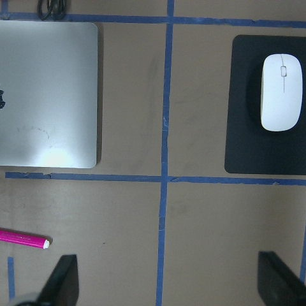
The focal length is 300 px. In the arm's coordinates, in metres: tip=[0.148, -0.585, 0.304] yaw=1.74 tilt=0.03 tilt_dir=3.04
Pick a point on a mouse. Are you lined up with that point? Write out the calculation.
Mouse: at (282, 93)
Going straight down, the gripper lands at: (152, 177)
Offset right in the picture ≈ 0.188 m
Offset up in the picture ≈ 0.121 m
Picture right, in the arm's axes = (cos(yaw), sin(yaw)) = (cos(1.74), sin(1.74)) = (-0.168, 0.986)
Picture up, in the arm's axes = (-sin(yaw), cos(yaw)) = (-0.986, -0.168)
Move = offset right * picture right + offset up * picture up = 0.188 * (-0.168, 0.986) + 0.121 * (-0.986, -0.168) = (-0.151, 0.165) m
Goal = tip + move = (0.148, -0.585) + (-0.151, 0.165) = (-0.003, -0.420) m
Distance to move = sqrt((-0.151)^2 + 0.165^2) = 0.224 m
Lined up (within 0.02 m)? 0.224 >= 0.02, so no
